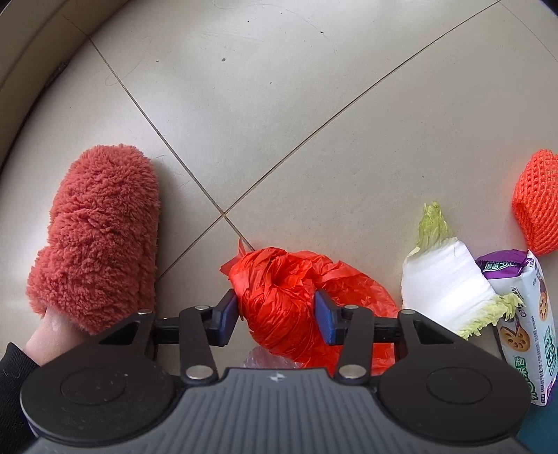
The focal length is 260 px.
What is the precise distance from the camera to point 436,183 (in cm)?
21.2

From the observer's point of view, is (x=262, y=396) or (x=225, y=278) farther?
(x=225, y=278)

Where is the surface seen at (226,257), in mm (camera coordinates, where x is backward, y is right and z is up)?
(-231, -53, -25)

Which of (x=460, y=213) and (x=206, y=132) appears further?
(x=206, y=132)

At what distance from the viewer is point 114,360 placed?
5.6 centimetres

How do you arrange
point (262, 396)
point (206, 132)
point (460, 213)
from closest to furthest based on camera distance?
point (262, 396), point (460, 213), point (206, 132)

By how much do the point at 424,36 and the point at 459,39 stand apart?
0.057m

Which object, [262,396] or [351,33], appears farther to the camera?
[351,33]

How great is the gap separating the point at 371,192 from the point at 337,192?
30 millimetres

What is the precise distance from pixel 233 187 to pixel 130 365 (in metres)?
0.194

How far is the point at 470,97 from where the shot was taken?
0.207 m

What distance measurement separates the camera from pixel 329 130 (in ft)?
0.740

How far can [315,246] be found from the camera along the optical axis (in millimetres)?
223

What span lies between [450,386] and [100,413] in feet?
0.270

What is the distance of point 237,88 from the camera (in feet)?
0.779

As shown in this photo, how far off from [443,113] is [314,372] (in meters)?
0.265

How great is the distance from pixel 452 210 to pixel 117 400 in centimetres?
26.3

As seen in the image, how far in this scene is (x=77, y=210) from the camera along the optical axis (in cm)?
16.1

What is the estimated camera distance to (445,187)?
0.211 m

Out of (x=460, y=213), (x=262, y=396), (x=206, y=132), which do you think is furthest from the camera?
(x=206, y=132)

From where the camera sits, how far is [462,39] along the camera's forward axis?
20.7 cm

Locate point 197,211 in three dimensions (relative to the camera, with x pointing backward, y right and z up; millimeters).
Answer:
(-238, -84, 18)

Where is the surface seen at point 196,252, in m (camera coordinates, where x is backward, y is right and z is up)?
(-0.236, -0.084, -0.020)
